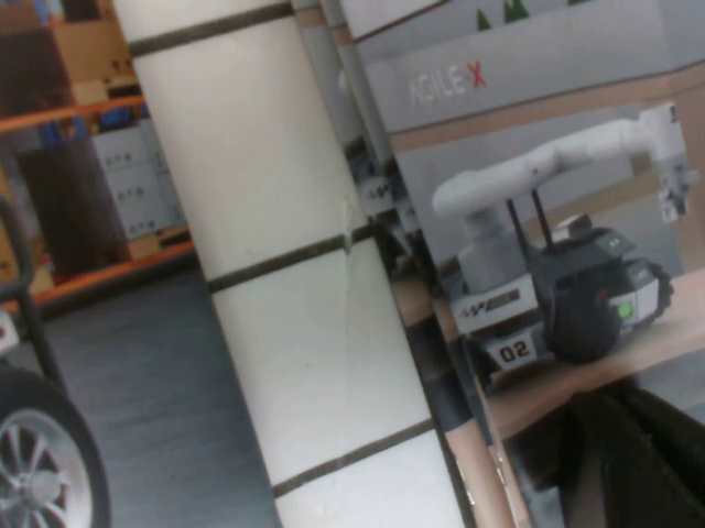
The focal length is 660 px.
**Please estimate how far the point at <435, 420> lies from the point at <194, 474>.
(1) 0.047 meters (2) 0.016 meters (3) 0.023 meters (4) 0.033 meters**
(1) 0.047 meters

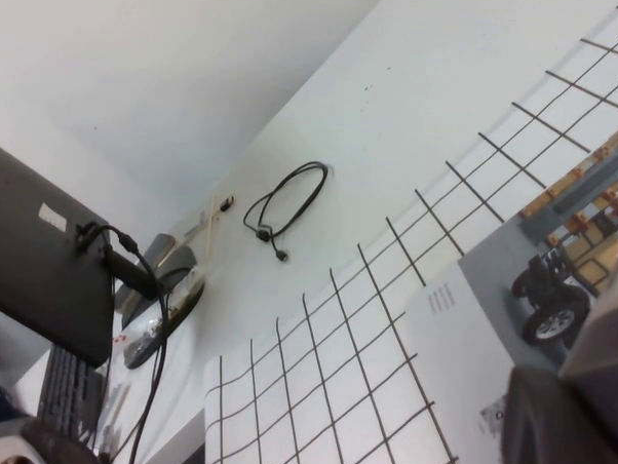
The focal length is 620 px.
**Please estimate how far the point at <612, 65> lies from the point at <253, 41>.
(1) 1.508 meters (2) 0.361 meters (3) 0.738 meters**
(3) 0.738 meters

